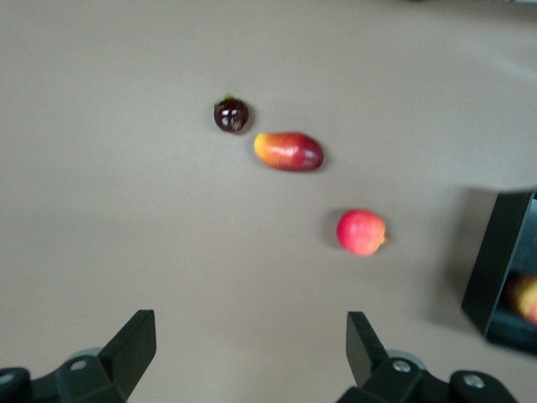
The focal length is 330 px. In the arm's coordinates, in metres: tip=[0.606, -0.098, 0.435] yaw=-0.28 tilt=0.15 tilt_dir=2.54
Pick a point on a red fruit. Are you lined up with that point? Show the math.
Red fruit: at (286, 150)
Where the gripper would land: (299, 228)
Gap right in the image ~ -0.015 m
Gap up in the image ~ 0.134 m
Image right, in the arm's axes = (cos(yaw), sin(yaw)) = (cos(-0.28), sin(-0.28)) = (0.961, -0.276)
Image up, in the arm's axes = (-sin(yaw), cos(yaw)) = (0.276, 0.961)
Move = gap right * image right + gap up * image up = -0.015 * (0.961, -0.276) + 0.134 * (0.276, 0.961) = (0.023, 0.133) m
Goal = tip + move = (0.606, -0.098) + (0.023, 0.133) = (0.629, 0.035) m
Distance to move = sqrt(0.023**2 + 0.133**2) = 0.135 m
Lined up (within 0.02 m)? 0.135 >= 0.02, so no
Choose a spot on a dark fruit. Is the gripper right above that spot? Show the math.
Dark fruit: at (232, 113)
Where the gripper would land: (299, 228)
Gap right in the image ~ -0.107 m
Gap up in the image ~ 0.201 m
Image right, in the arm's axes = (cos(yaw), sin(yaw)) = (cos(-0.28), sin(-0.28)) = (0.961, -0.276)
Image up, in the arm's axes = (-sin(yaw), cos(yaw)) = (0.276, 0.961)
Move = gap right * image right + gap up * image up = -0.107 * (0.961, -0.276) + 0.201 * (0.276, 0.961) = (-0.047, 0.223) m
Goal = tip + move = (0.606, -0.098) + (-0.047, 0.223) = (0.559, 0.125) m
Distance to move = sqrt((-0.047)**2 + 0.223**2) = 0.228 m
Lined up (within 0.02 m)? 0.228 >= 0.02, so no
